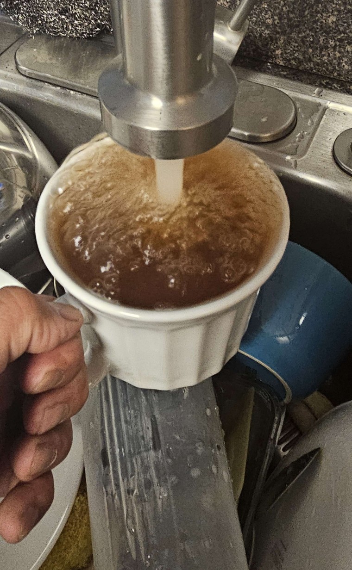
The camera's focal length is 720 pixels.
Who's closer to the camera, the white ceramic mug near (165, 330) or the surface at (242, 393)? the white ceramic mug near (165, 330)
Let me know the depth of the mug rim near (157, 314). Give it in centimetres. 31.5 centimetres
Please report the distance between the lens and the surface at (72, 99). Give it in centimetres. 46.3 centimetres
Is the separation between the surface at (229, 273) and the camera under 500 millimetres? yes
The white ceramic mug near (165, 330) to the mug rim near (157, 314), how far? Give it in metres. 0.018 metres
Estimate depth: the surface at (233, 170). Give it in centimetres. 36.7 centimetres
